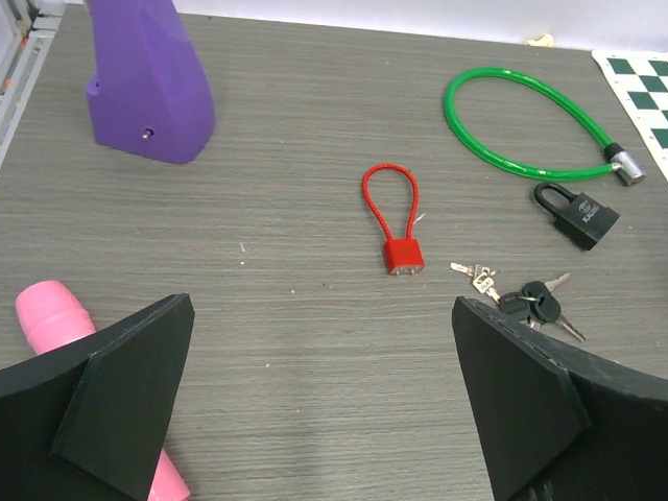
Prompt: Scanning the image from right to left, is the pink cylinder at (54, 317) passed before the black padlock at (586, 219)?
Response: no

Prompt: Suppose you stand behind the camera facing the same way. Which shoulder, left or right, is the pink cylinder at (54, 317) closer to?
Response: left

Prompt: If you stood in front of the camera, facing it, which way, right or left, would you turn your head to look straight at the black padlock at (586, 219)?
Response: left

